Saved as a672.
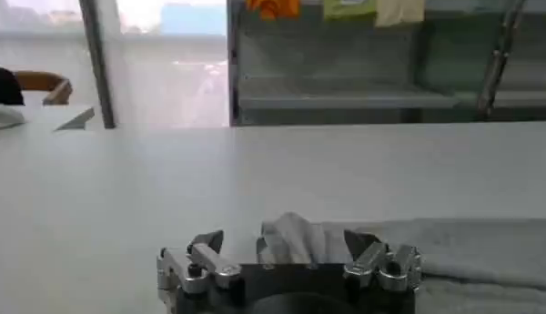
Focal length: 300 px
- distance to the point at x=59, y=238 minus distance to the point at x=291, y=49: -118 centimeters
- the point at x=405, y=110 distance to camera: 160 centimeters
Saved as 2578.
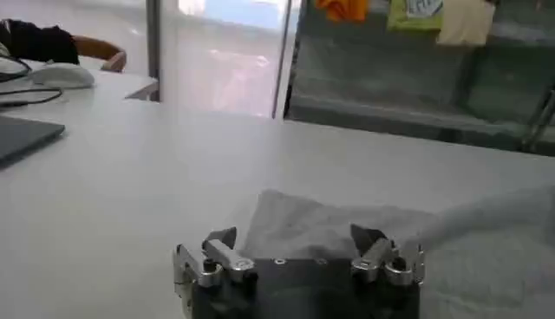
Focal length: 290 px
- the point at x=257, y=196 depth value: 31 centimeters
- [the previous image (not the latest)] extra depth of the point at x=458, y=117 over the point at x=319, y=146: 76 centimeters
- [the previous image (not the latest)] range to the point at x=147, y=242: 28 centimeters
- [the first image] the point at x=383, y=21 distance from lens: 108 centimeters
